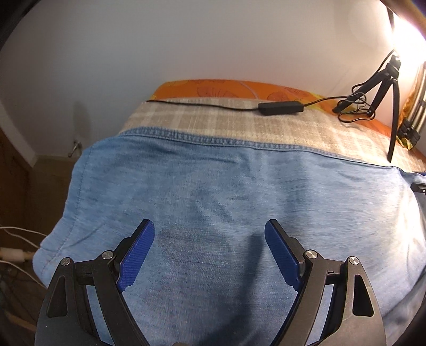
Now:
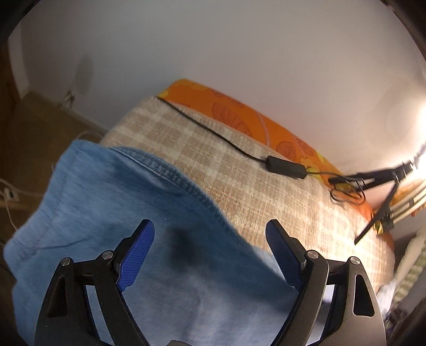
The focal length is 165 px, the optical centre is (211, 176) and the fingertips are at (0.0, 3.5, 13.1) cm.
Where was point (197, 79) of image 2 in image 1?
[177, 78]
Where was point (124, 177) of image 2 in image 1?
[134, 156]
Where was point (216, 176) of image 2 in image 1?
[214, 133]
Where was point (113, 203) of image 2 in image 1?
[127, 184]
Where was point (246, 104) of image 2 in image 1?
[226, 78]
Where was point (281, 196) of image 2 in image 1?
[286, 131]
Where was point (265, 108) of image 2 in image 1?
[244, 74]
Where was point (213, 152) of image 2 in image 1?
[207, 118]
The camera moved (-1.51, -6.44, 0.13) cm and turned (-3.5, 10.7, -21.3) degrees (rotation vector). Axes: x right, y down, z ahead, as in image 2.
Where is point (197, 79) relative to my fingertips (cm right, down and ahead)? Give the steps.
Match in image 1: (177, 78)
Lens distortion: too large to triangulate
Estimated depth ~ 27.1 cm
Right of the camera ~ -2.6 cm
Down from the camera ~ -18.3 cm
Offset = (right, down, depth) - fingertips = (-2.6, -18.3, 27.1) - (0.0, 3.5, 13.1) = (-2.6, -21.8, 14.0) cm
Is that point where the fingertips would close? no
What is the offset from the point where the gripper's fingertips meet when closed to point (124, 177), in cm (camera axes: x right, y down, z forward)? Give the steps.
Match in image 1: (134, 156)
Lens distortion: too large to triangulate
Estimated depth ~ 14.2 cm
Right of the camera ~ -8.3 cm
Down from the camera ~ 0.1 cm
Offset = (right, down, depth) - fingertips = (-8.3, 0.1, 14.2) - (0.0, 3.5, 13.1) = (-8.3, -3.4, 1.1) cm
Is that point where the fingertips would close? no
